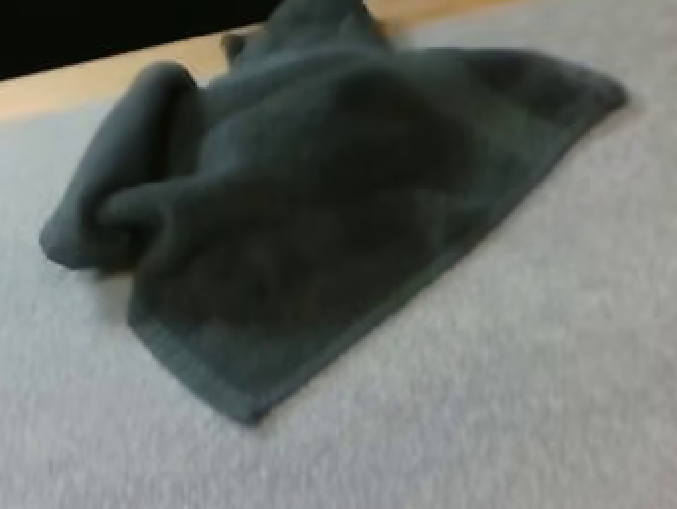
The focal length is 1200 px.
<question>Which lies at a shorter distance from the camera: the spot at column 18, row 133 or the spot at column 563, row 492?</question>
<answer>The spot at column 563, row 492.</answer>
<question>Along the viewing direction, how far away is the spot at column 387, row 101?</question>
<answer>59.8 cm.</answer>
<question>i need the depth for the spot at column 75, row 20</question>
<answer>112.0 cm.</answer>
